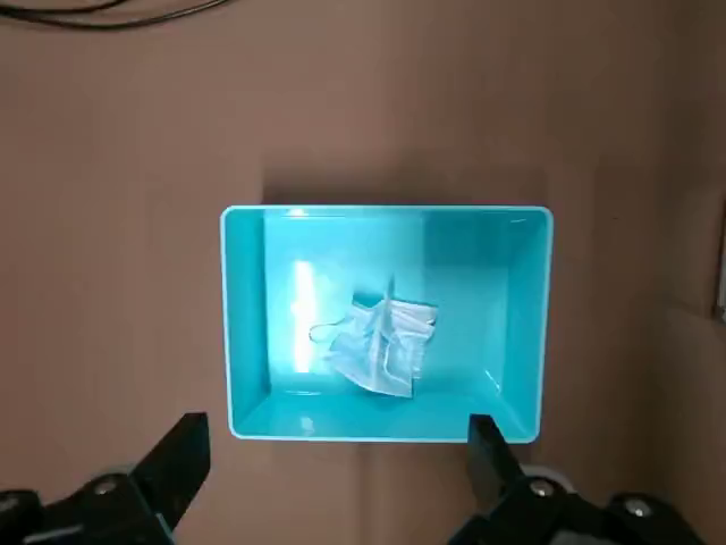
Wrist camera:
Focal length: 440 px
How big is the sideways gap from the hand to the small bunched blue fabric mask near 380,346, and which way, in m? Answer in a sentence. The TCP must translate sideways to align with the small bunched blue fabric mask near 380,346, by 0.020 meters to the right.
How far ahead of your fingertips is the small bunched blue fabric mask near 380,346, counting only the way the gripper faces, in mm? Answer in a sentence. Along the gripper's pointing direction, the small bunched blue fabric mask near 380,346 lies ahead of the fingertips by 327 millimeters.
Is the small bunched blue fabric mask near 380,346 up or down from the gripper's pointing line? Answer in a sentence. For pointing at the small bunched blue fabric mask near 380,346, the required vertical shift in the end effector's frame is down.
